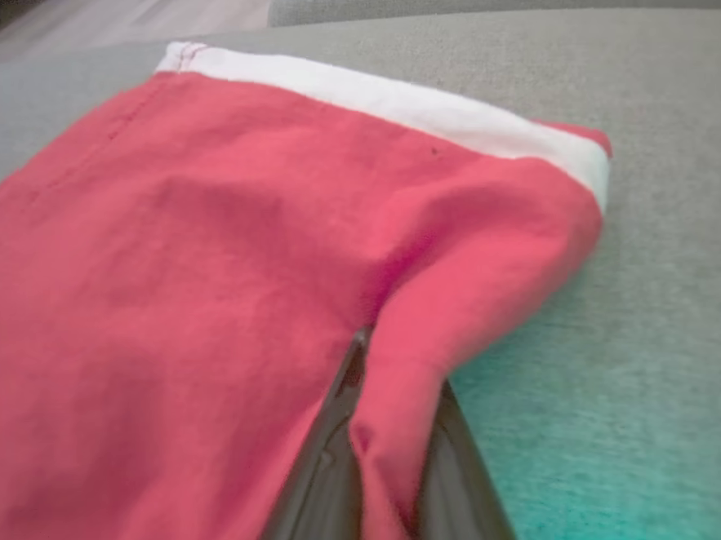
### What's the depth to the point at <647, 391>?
About 85 mm

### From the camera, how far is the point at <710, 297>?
About 96 mm

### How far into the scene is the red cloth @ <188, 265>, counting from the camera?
About 104 mm

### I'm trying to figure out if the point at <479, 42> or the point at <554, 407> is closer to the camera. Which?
The point at <554, 407>

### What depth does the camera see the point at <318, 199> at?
About 106 mm

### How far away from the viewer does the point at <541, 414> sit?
About 87 mm

